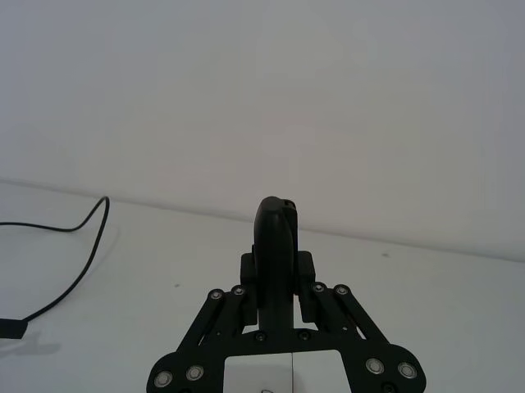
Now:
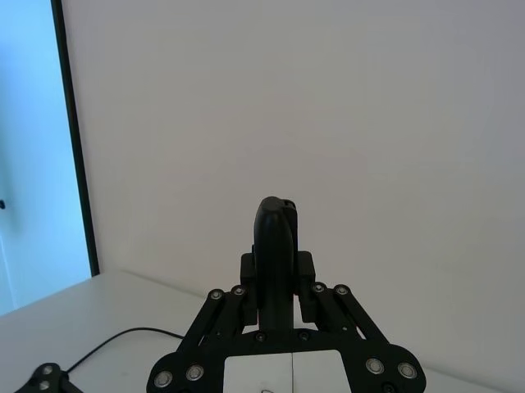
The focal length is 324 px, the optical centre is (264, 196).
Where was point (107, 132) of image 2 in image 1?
out of view
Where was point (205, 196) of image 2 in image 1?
[73, 64]
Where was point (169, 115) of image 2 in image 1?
out of view
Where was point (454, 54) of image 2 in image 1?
out of view
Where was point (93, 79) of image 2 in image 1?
out of view
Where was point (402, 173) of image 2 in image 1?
[301, 13]
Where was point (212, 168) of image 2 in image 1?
[76, 23]
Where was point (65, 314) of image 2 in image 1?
out of view
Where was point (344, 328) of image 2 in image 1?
on the gripper
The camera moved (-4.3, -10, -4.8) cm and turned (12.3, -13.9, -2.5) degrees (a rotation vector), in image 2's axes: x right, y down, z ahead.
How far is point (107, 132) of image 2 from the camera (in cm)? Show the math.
In image 1: out of view, so can't triangulate
Estimated depth ≈ 76.0 cm
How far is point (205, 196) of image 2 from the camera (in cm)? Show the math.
In image 1: (73, 64)
Lens distortion: small
With the camera's turn undone = (73, 64) rotated by (-12.3, 13.9, 2.5) degrees = (178, 143)
Shift in y = 143 - 196 = -53 px
Pixels from centre = 143 - 196 = -53 px
Depth = (focal length * move down - pixels from centre * move ahead) / shift = (324 * (-10) - (-53) * (-4.8)) / (-53) = (-3240 - 254.4) / (-53) = -3494.4 / (-53) = 65.9 cm
